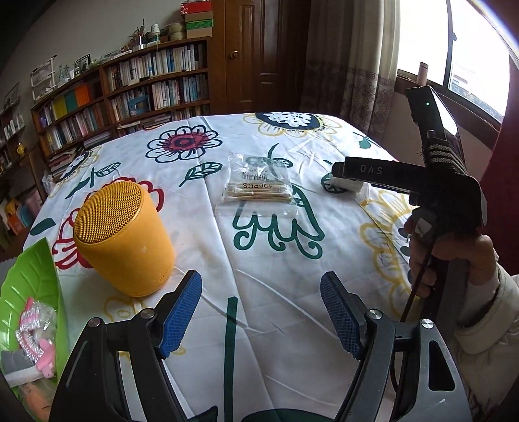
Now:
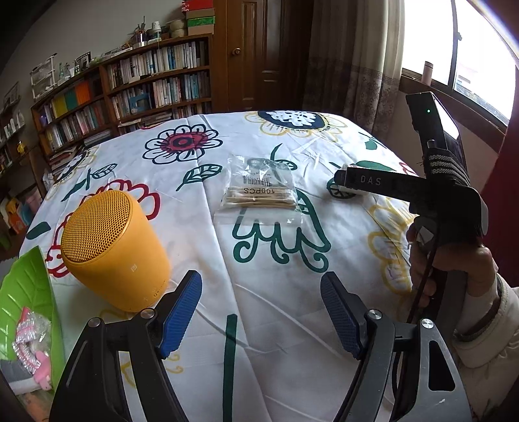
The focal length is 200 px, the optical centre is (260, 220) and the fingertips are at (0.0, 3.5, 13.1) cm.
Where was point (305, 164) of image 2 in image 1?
[300, 162]
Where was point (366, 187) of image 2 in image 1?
[366, 176]
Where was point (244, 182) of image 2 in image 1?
[243, 178]
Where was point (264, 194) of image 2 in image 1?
[262, 189]
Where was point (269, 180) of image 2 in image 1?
[266, 176]
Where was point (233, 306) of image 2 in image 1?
[233, 289]
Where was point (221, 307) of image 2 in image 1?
[222, 290]
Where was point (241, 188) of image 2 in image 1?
[240, 183]
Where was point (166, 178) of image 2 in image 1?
[169, 175]
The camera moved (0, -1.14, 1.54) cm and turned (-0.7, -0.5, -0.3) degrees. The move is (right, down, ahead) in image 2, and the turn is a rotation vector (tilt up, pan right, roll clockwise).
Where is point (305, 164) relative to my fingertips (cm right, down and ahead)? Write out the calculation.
In image 1: (300, 162)
Lens distortion: small
With the camera's turn undone = (300, 162) rotated by (0.7, 0.5, 0.3) degrees = (302, 159)
Shift in y = 159 − 164 = -5 px, too small to triangulate
Estimated depth ≈ 28.3 cm
Right of the camera ≈ 6.6 cm
Down from the camera ≈ -8.2 cm
From the fingertips = (right, down, depth) − fingertips = (6.6, -8.2, 28.3) − (0.0, 3.5, 13.1) = (6.6, -11.7, 15.2) cm
If I closed now, would that point be between the fingertips? no
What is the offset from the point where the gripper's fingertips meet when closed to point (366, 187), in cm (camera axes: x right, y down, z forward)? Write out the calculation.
In image 1: (366, 176)
Lens distortion: too large to triangulate
Estimated depth ≈ 14.8 cm
Right of the camera ≈ 8.8 cm
Down from the camera ≈ -2.7 cm
From the fingertips = (right, down, depth) − fingertips = (8.8, -2.7, 14.8) − (0.0, 3.5, 13.1) = (8.8, -6.2, 1.7) cm
If I closed now, would that point be between the fingertips? no
